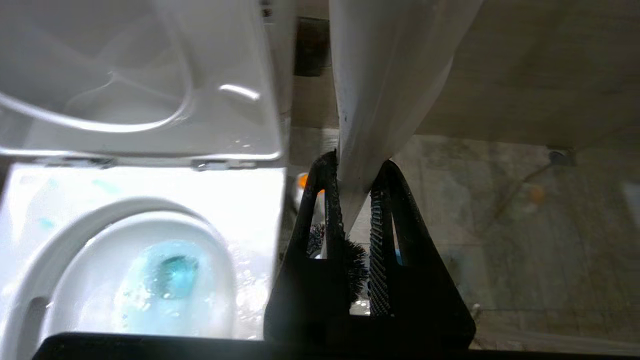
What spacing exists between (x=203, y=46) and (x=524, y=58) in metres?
0.724

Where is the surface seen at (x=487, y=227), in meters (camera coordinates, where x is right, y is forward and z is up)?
(0.493, 0.950, -0.141)

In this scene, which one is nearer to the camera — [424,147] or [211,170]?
[211,170]

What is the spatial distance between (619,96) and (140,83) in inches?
43.09

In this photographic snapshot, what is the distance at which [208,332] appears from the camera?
544 mm

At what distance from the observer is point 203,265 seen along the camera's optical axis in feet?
1.990

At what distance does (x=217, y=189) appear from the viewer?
0.500 m

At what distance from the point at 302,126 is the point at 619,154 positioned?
108.3 cm

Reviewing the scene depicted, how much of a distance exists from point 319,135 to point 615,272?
96.8 cm

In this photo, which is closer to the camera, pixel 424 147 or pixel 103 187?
pixel 103 187

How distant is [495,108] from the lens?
2.935 ft

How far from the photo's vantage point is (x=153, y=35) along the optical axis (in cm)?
28.1

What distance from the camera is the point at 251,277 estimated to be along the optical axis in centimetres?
46.2

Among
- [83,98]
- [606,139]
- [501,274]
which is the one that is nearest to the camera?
[83,98]

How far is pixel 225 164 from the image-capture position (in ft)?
1.631

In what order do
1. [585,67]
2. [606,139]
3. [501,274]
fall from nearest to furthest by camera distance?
[585,67], [501,274], [606,139]

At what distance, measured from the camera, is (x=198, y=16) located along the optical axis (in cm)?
26.5

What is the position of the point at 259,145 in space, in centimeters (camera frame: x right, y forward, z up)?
(-8.8, 45.6, 4.8)

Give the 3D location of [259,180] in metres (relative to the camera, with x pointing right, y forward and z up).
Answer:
(-0.099, 0.513, -0.001)

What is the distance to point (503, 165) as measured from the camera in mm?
1035

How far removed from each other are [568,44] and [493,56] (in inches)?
5.69

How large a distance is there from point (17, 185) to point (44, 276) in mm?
140

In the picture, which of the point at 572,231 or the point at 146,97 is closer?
the point at 146,97
